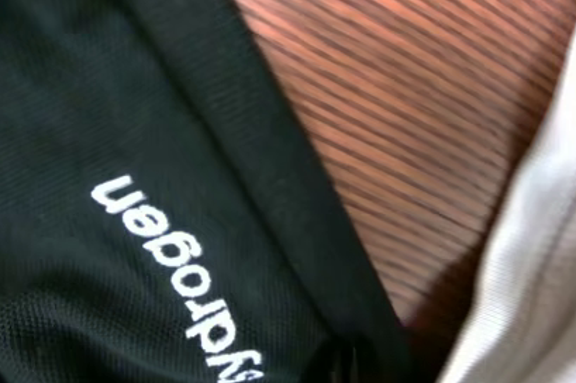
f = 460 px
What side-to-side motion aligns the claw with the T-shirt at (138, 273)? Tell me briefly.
It comes to 3.8 centimeters to the left.

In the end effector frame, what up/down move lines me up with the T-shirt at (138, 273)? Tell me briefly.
It's 2.3 centimeters up.

